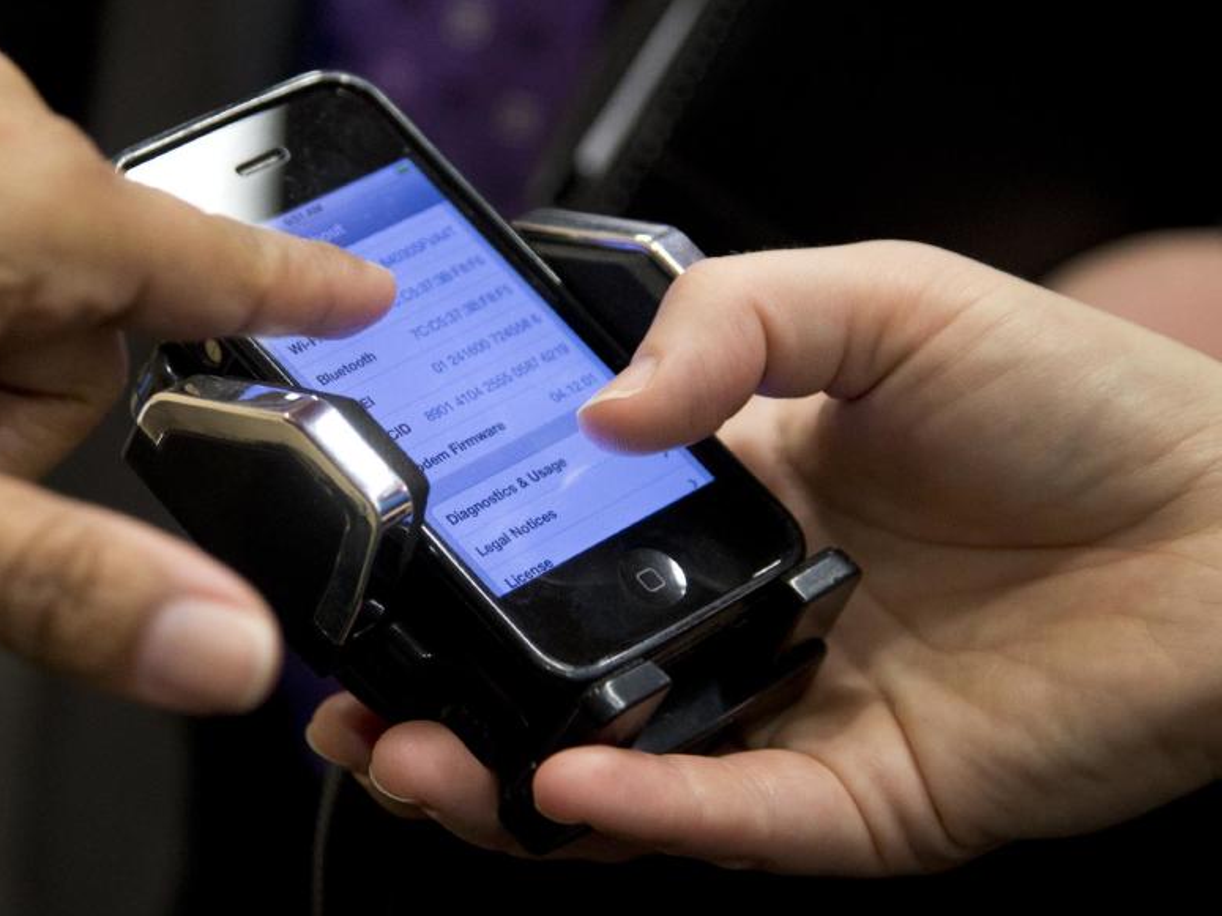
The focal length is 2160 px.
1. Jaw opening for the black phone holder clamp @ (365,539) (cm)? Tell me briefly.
The black phone holder clamp @ (365,539) is roughly 8.4 cm across.
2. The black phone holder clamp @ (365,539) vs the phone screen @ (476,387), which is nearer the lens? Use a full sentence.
Between the black phone holder clamp @ (365,539) and the phone screen @ (476,387), the one that comes first in depth is the black phone holder clamp.
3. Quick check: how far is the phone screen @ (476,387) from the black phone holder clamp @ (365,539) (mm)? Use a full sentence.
distance from the phone screen @ (476,387) to the black phone holder clamp @ (365,539) is roughly 59 mm
